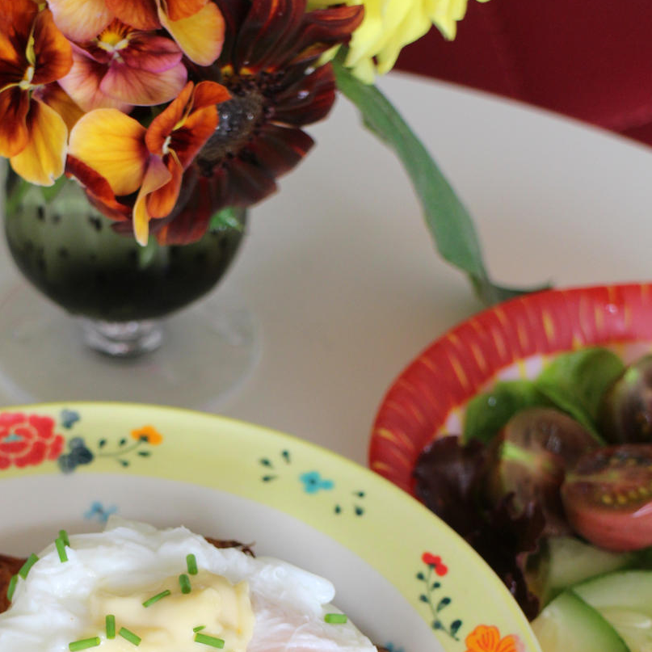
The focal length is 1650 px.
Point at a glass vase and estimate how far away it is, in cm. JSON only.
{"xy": [115, 307], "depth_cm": 46.9}
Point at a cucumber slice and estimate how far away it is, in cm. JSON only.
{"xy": [586, 641], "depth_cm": 42.2}
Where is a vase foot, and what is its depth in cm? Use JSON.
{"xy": [121, 376], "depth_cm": 50.7}
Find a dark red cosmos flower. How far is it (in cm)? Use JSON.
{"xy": [260, 100], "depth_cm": 39.8}
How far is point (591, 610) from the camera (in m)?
0.428
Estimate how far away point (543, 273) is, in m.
0.547
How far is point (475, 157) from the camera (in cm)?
58.4
